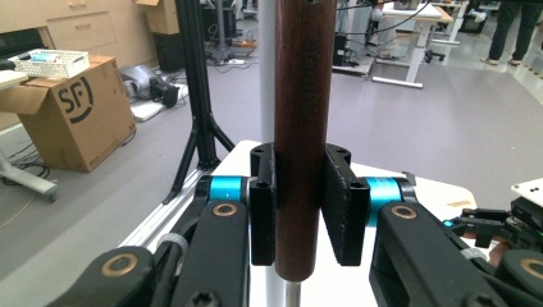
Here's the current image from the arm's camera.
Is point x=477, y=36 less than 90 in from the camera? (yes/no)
No

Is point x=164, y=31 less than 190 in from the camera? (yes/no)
Yes

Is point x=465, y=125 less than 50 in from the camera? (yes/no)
No

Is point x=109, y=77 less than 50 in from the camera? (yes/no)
No

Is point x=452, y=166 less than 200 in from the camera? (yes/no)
Yes

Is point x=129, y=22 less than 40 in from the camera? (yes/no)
No

